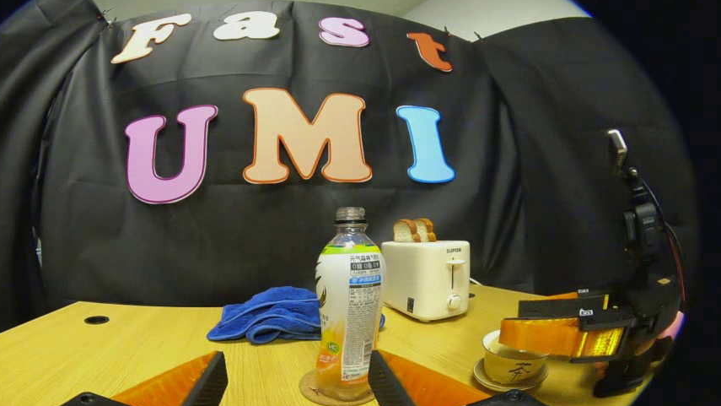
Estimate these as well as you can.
depth from camera for point <166, 232> -> Estimated at 599 mm.
How far away from the viewer does point <347, 54> sit? -> The depth is 873 mm.
From where this photo was taken, how far away is point <340, 204>? -> 781 mm, roughly.
Less than 70 mm from the camera: is that where point <108, 395> is? -> No.
